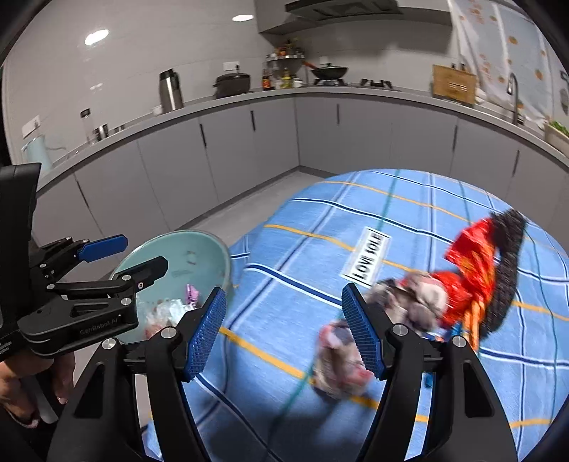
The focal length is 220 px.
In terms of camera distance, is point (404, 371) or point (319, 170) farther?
point (319, 170)

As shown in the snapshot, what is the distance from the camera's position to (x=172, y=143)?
106.1 centimetres

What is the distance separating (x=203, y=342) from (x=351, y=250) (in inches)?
8.29

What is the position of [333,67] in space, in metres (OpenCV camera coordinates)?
(0.416, -1.328, 1.358)

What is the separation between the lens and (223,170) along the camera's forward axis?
139.9cm

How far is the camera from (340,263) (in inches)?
9.36

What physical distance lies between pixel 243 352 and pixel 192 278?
27.7cm

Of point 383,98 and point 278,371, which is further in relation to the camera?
point 383,98

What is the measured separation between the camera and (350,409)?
11.5cm

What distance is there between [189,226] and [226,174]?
0.435 m

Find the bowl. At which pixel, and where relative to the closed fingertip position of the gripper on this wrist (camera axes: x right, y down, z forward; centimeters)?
(199, 248), offset (-14.3, -0.9, 23.3)

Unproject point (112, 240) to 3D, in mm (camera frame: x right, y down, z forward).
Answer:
(-171, 8, 175)

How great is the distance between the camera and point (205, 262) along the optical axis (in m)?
0.374

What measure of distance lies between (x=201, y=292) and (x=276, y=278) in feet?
0.835

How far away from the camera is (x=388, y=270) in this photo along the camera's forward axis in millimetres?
225

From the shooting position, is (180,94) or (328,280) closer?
(328,280)

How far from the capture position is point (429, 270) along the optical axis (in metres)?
0.214

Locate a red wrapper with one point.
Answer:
(469,270)

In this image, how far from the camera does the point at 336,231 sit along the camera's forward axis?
0.280 meters
